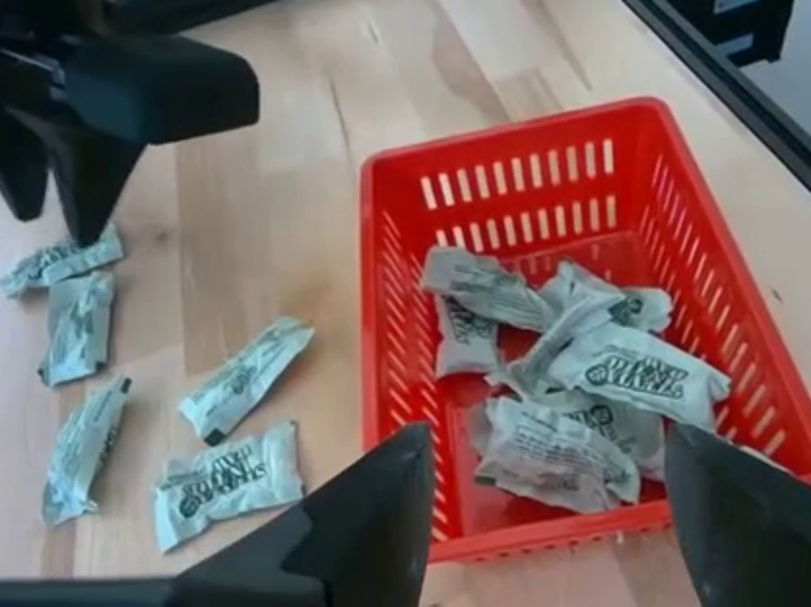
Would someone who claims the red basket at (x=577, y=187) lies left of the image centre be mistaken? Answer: yes
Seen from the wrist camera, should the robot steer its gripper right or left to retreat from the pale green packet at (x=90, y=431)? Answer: right
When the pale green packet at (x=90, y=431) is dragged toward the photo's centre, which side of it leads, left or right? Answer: right
